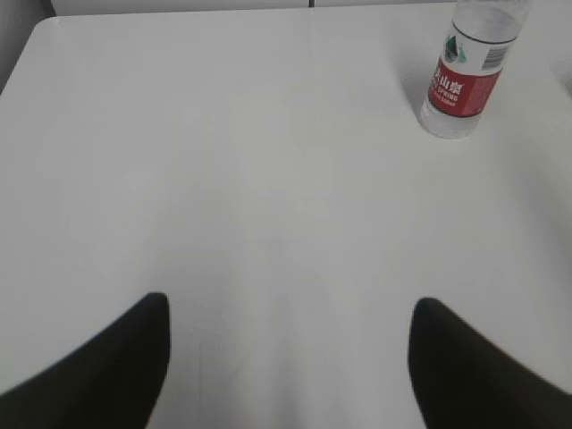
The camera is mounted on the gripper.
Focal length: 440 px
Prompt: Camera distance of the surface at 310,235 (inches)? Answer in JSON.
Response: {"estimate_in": 15.7}

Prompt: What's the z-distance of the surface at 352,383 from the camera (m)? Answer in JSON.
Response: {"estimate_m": 0.318}

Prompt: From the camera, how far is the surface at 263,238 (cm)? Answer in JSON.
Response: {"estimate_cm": 39.7}

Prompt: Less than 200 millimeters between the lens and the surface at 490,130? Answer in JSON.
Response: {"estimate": false}

